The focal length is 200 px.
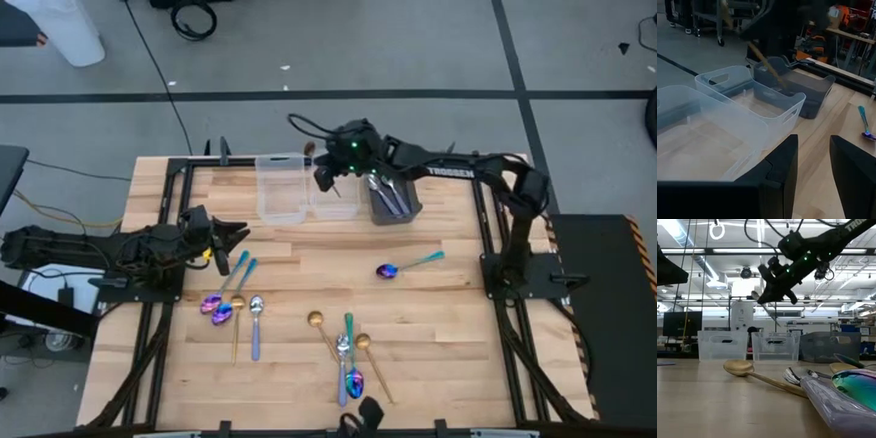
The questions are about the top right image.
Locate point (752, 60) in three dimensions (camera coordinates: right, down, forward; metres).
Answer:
(-0.216, -0.797, 3.256)

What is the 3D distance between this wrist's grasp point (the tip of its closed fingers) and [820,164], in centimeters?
27.0

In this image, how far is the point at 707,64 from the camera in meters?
2.824

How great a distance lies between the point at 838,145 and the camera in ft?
0.280

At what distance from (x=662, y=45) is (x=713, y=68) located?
990mm

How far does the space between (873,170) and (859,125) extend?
0.470 m

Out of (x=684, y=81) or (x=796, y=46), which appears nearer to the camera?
(x=684, y=81)

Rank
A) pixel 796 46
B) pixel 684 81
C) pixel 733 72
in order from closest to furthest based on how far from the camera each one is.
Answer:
pixel 733 72 → pixel 684 81 → pixel 796 46

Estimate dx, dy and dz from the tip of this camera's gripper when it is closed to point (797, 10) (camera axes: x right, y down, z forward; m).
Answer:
(0.016, -0.162, 0.171)

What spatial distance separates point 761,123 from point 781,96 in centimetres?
16.4

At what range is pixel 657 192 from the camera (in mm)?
37

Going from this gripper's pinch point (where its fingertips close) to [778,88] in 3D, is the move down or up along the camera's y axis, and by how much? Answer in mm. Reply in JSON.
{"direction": "up", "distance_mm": 71}

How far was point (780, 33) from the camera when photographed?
0.981 feet

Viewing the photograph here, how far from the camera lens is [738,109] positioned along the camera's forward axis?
34.8 centimetres

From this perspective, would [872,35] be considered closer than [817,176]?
No

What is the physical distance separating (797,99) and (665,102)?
0.853ft

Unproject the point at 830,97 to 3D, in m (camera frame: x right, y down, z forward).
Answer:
(0.204, -0.040, 0.603)

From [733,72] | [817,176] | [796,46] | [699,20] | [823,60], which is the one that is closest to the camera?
[817,176]

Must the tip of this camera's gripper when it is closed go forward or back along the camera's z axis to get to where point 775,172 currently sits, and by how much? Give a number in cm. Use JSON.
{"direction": "back", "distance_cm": 4.2}

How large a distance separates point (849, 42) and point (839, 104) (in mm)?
2701

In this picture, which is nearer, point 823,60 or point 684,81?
point 684,81

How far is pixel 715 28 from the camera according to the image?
3910mm

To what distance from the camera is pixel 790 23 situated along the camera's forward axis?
29.1 centimetres

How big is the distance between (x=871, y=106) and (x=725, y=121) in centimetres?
45.8

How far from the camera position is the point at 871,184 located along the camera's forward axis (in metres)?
0.055

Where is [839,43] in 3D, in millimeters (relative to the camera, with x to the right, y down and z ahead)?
(1058, -957, 2725)

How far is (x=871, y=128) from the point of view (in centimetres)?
48.1
